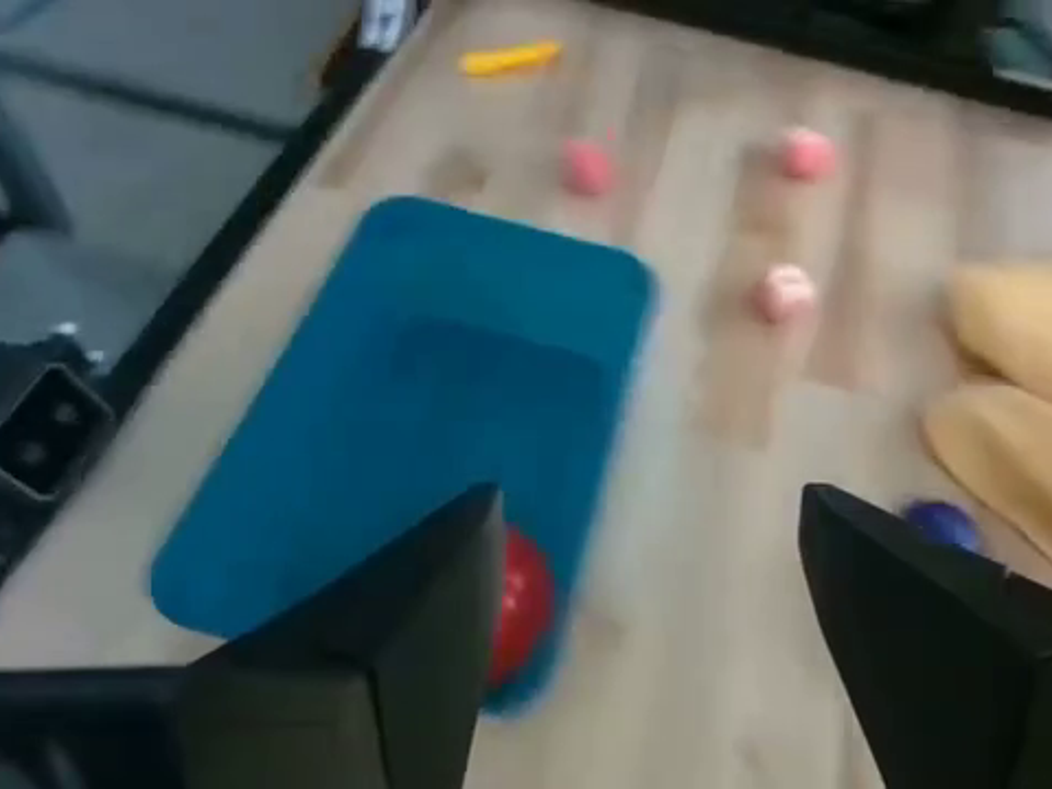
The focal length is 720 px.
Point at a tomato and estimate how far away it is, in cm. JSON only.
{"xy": [520, 601], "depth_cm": 23.2}
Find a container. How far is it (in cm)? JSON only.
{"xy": [421, 417], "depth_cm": 31.9}
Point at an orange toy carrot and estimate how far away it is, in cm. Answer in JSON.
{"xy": [507, 62], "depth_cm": 45.5}
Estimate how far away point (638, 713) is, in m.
0.269
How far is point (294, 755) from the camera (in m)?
0.047
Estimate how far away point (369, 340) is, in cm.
32.1
